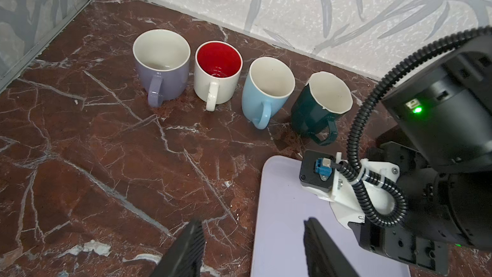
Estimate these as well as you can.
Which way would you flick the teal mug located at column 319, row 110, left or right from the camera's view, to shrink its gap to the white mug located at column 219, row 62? left
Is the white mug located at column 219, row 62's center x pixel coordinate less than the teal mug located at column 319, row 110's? yes
